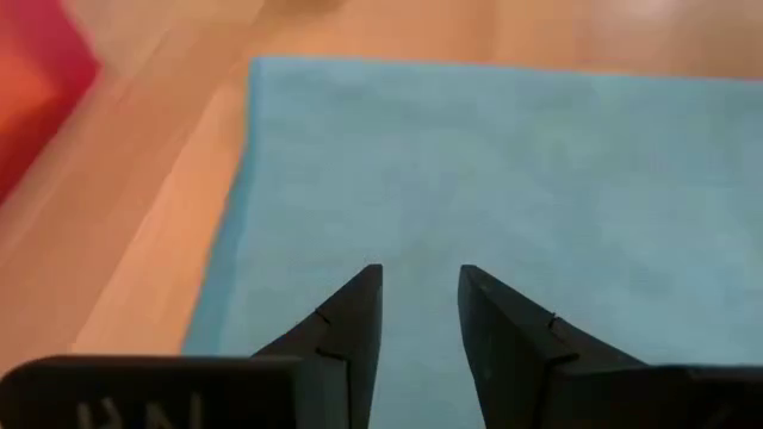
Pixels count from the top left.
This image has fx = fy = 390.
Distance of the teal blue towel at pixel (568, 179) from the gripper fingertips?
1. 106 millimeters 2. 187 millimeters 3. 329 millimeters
1. 106 millimeters
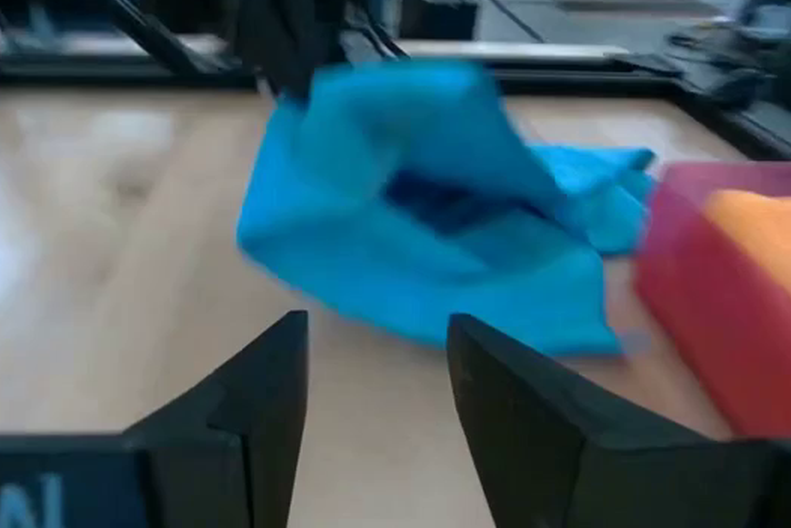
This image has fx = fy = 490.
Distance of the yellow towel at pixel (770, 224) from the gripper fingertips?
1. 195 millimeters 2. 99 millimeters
1. 195 millimeters
